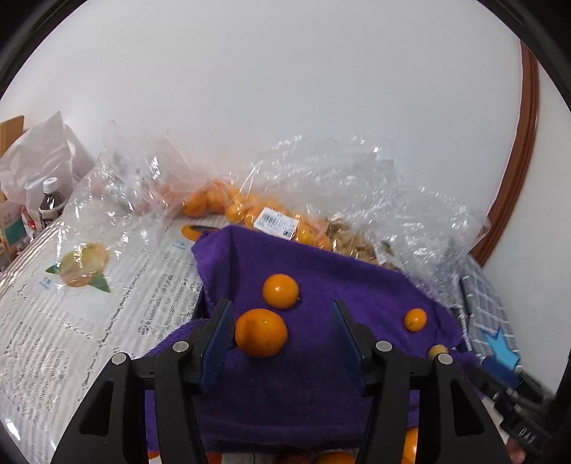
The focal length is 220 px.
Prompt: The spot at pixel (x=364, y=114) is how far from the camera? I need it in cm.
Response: 33.6 cm.

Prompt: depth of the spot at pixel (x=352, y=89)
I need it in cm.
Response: 30.9 cm.

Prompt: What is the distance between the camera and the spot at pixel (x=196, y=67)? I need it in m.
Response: 0.270 m.

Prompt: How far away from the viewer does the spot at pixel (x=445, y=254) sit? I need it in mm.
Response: 301 mm.

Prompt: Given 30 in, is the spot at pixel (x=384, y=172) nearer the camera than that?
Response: Yes.

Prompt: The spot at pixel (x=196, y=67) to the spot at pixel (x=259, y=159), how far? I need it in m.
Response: 0.223 m.

